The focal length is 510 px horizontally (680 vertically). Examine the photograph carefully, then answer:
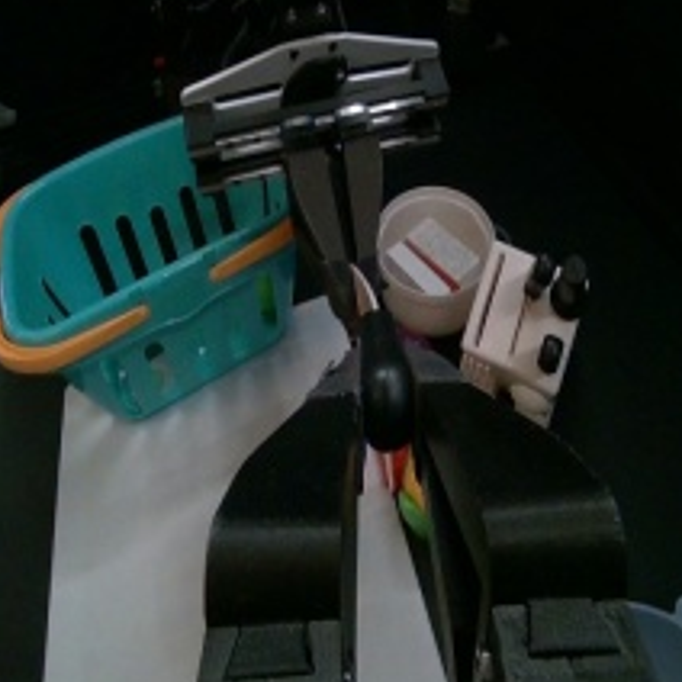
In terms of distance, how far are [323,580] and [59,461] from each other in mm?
479

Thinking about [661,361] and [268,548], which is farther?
[661,361]

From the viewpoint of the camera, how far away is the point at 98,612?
0.396 meters

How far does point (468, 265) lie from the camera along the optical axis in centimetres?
49.2

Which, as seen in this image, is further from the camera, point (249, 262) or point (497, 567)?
point (249, 262)

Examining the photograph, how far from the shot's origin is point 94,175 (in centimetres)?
46.3

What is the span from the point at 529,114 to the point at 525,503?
2.439 feet

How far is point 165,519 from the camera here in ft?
1.409

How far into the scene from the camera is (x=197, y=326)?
419 millimetres

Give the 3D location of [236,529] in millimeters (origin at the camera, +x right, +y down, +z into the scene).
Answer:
(-15, 20, 74)

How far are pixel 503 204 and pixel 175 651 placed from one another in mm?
500

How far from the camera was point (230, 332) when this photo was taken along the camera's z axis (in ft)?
1.473

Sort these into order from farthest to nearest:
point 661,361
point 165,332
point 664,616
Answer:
point 661,361 > point 165,332 > point 664,616

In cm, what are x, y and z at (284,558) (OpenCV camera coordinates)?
(-0.8, 2.3, 7.2)

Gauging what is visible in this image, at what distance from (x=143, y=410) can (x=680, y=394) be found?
0.489m

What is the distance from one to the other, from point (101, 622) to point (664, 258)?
60.3cm

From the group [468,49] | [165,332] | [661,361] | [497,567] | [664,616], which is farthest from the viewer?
[468,49]

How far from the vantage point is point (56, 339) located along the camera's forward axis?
1.168ft

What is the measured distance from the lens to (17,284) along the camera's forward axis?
0.395 meters

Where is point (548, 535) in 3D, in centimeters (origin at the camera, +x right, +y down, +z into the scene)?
(3.0, 2.1, 7.3)

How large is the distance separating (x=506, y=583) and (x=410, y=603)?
1.080 feet

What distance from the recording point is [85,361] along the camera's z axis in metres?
0.375
